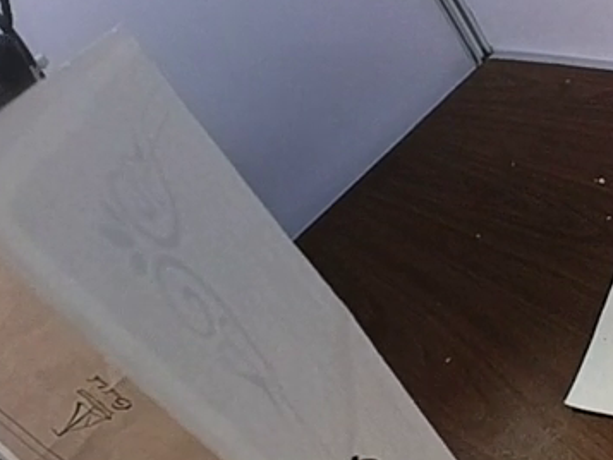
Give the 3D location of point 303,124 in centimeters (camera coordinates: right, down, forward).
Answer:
(-0.5, -15.4, 84.5)

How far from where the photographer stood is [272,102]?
2.674 ft

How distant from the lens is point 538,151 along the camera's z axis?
0.628m

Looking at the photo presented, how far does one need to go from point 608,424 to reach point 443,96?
671mm

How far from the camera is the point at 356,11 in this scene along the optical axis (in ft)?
2.709

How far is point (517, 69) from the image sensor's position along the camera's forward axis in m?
0.775

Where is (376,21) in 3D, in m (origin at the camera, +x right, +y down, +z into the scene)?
(0.106, -0.317, 0.843)

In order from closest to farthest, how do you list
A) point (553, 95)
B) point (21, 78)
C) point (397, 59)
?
point (21, 78) < point (553, 95) < point (397, 59)

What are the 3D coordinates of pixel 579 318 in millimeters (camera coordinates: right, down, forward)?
(225, 77, 444)

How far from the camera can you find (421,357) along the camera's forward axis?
0.526 meters

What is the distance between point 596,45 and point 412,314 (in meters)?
0.433

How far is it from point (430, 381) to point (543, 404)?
0.372 ft

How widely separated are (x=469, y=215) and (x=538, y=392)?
0.822ft

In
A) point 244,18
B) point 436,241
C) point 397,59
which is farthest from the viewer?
point 397,59

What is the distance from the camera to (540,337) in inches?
18.03

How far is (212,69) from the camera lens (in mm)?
768

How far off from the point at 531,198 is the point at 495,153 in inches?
4.45

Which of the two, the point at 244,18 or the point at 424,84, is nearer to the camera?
the point at 244,18

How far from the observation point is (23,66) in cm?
21.1

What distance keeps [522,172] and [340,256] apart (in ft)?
0.805

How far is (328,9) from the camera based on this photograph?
80.8 centimetres

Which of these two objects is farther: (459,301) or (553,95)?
(553,95)

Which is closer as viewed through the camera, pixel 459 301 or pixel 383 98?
pixel 459 301
